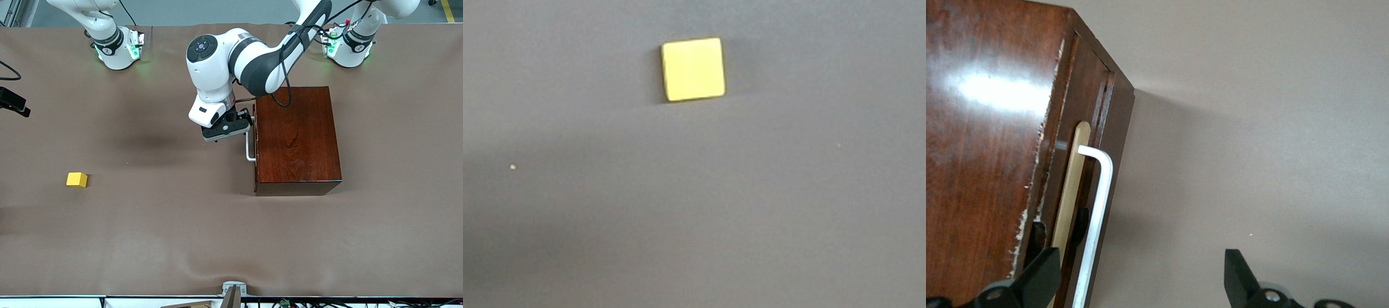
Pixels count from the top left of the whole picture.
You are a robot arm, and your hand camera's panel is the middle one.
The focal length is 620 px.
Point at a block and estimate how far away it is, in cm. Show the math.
Location: (692, 71)
Endpoints: (660, 73), (724, 66)
Size in the image = sqrt((724 - 660)**2 + (73 - 66)**2) = 64 px
Physical size ~ 5.4 cm
Distance = focal length * physical size / size in the image = 620 * 5.4 / 64 = 52.3 cm
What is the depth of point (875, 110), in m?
0.573
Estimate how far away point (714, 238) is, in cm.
59.8
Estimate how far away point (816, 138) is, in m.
0.579
